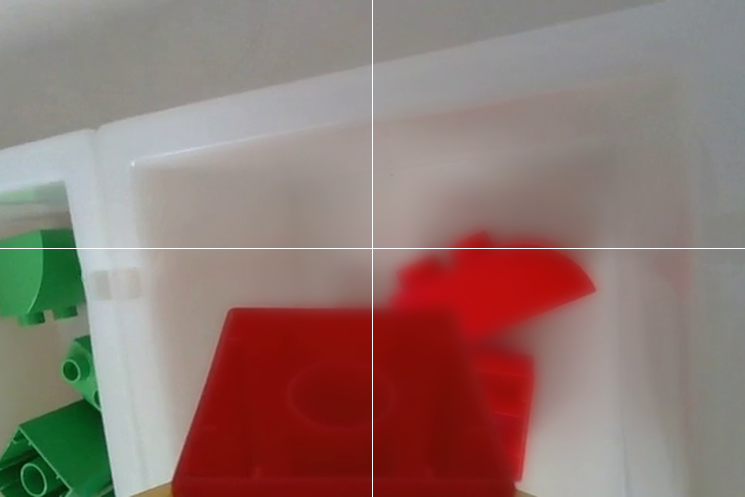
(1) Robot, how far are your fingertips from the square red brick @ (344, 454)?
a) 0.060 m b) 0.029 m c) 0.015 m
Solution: b
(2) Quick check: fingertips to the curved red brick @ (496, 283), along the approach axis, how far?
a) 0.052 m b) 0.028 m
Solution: a
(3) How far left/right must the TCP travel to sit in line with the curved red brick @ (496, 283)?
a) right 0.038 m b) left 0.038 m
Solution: a
